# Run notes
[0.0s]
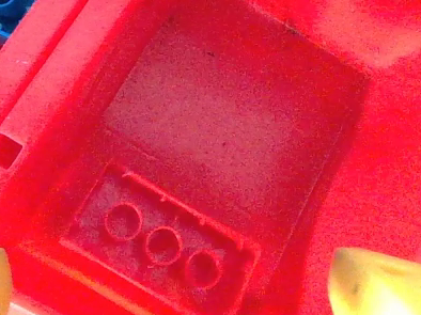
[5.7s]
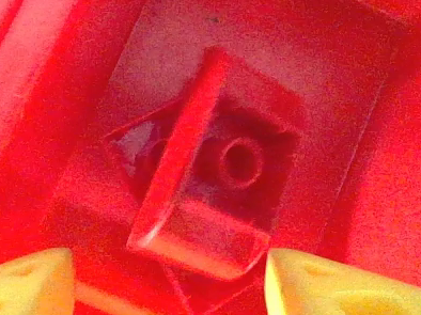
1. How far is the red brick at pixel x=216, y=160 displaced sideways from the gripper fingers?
right: 0.5 in
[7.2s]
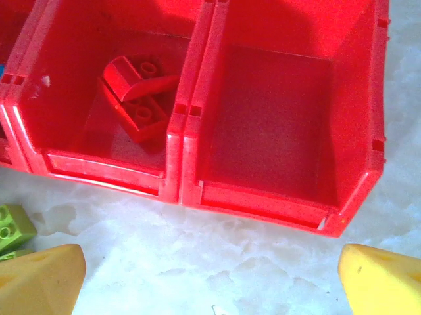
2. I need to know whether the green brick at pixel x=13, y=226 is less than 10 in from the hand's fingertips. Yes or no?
yes
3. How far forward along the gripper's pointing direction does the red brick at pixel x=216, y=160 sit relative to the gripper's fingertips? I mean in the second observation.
1.2 in
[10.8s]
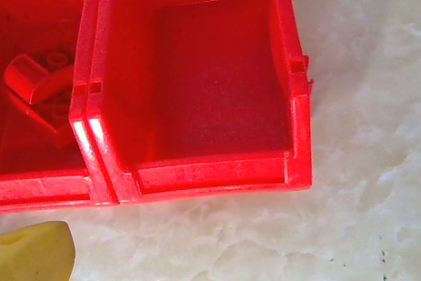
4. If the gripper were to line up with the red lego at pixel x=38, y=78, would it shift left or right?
left
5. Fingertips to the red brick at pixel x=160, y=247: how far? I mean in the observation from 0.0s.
3.2 in
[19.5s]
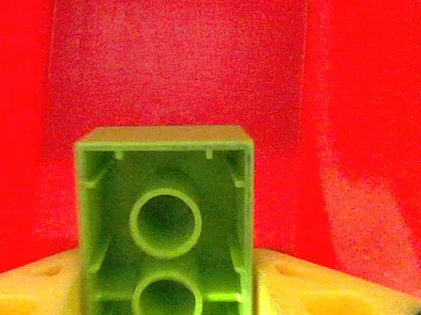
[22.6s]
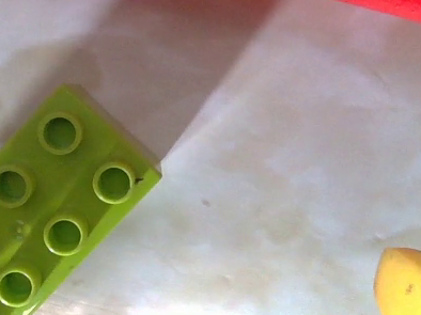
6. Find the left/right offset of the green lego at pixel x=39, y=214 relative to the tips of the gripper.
left: 1.3 in
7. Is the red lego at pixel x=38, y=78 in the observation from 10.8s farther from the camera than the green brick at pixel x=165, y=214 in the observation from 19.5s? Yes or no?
yes
